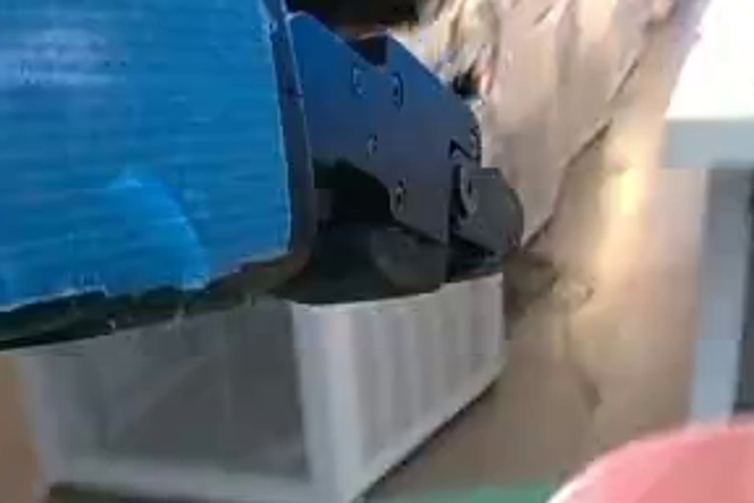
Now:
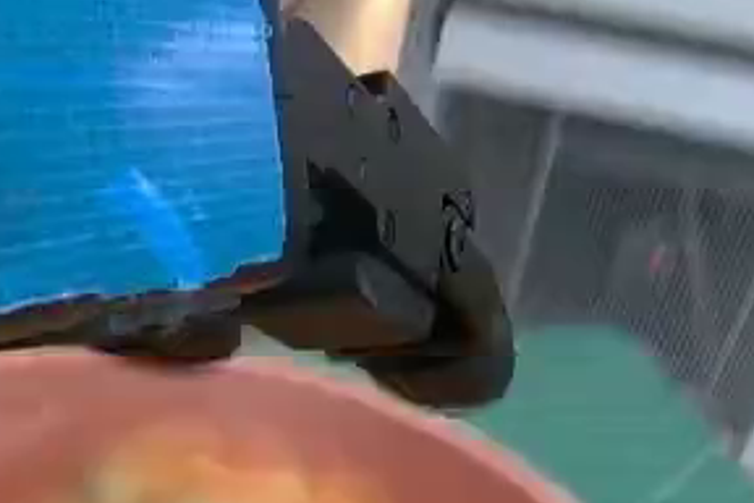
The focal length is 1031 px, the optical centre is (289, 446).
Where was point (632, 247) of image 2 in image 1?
out of view
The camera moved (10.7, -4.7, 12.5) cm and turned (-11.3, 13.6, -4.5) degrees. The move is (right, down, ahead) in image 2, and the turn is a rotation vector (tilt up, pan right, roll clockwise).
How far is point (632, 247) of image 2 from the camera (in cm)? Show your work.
Same point in image 1: out of view, so can't triangulate
Depth by eye ≈ 118.9 cm
